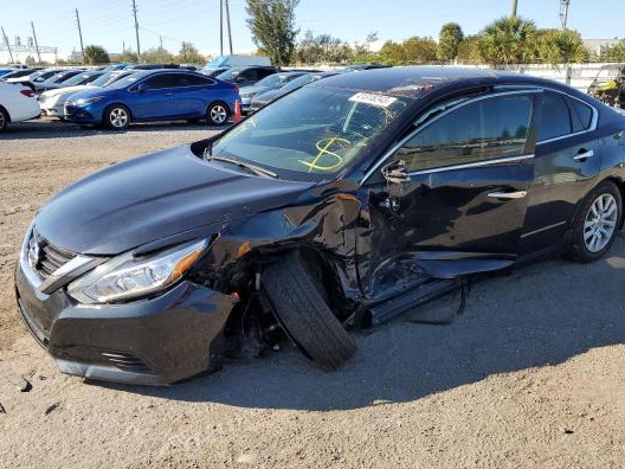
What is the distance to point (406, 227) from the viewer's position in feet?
11.4

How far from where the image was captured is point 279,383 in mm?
3115

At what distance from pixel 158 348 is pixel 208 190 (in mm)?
938

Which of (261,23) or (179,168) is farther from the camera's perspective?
(261,23)

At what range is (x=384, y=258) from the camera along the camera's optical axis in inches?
135

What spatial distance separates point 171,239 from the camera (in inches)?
108

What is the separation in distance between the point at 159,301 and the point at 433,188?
180 centimetres

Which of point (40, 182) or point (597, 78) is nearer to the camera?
point (40, 182)

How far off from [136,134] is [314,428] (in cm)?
1229

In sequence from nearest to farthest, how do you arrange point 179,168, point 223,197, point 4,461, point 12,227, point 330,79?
point 4,461, point 223,197, point 179,168, point 330,79, point 12,227

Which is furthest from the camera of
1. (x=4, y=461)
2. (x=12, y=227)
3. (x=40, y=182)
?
(x=40, y=182)

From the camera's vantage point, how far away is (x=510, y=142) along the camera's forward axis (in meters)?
4.02

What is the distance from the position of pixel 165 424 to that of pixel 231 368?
54 centimetres

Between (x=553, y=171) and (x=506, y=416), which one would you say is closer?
(x=506, y=416)

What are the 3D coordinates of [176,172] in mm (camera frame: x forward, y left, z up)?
(3639, 846, 388)

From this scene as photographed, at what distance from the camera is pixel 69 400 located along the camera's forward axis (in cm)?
296

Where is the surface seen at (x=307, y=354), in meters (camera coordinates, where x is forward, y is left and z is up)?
(3.10, 0.03, -0.65)

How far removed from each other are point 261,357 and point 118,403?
0.80m

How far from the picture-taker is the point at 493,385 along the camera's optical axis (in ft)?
10.3

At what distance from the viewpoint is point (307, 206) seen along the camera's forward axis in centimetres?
307

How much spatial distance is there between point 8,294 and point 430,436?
311cm

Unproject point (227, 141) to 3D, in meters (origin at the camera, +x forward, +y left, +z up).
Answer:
(4.26, 0.62, 0.68)

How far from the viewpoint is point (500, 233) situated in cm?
396
